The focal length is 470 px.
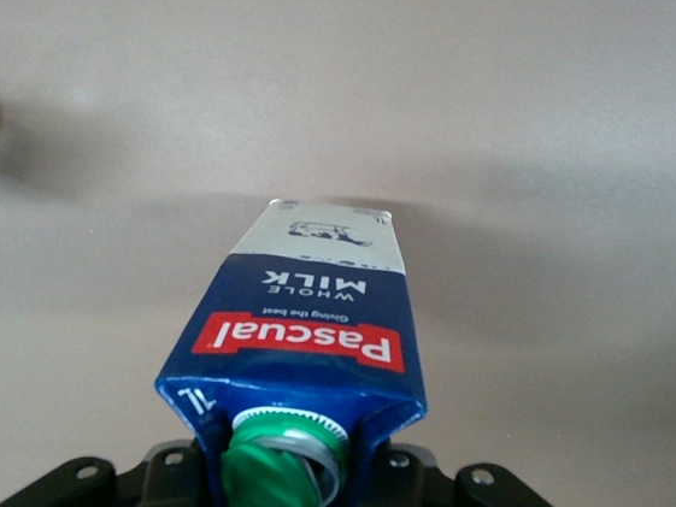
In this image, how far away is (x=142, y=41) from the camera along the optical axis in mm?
368

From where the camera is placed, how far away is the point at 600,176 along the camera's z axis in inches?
14.98

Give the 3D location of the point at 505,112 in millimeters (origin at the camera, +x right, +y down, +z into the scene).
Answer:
(132, -111, 372)

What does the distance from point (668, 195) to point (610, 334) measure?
0.124m

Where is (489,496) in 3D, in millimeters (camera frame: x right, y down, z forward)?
(33, 53, 101)

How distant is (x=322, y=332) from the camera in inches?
5.44

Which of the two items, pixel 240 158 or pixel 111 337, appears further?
pixel 111 337

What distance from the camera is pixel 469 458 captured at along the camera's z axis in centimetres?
43.6

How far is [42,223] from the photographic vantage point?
15.81 inches

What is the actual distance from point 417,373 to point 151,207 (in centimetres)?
33.4

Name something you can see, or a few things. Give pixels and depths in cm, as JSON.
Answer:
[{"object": "milk", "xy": [298, 335], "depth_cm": 13.5}]

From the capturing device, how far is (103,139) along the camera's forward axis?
1.262ft

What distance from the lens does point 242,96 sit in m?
0.375

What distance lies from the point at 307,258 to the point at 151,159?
0.841ft

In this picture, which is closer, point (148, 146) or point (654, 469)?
point (148, 146)

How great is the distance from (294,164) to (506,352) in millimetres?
246

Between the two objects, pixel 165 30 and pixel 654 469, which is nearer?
pixel 165 30

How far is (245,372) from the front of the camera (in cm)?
11.7
